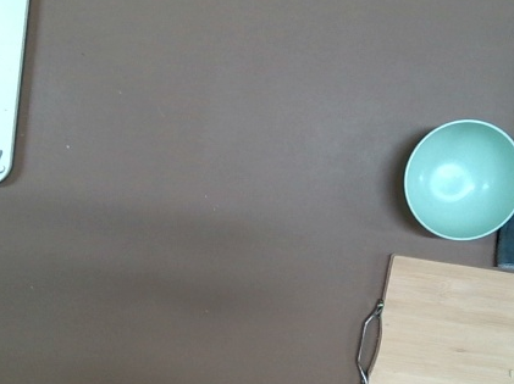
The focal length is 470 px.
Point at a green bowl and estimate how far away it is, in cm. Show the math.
Position in the image: (465, 173)
Endpoints: (465, 120), (465, 239)
Span in pixels = 239 - 120 = 119 px
Real span ≈ 13.5 cm
Depth = focal length · real span / span in pixels = 470 · 13.5 / 119 = 53.3 cm
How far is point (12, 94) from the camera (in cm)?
58.1
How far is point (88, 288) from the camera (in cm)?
61.4
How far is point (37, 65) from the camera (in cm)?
57.8
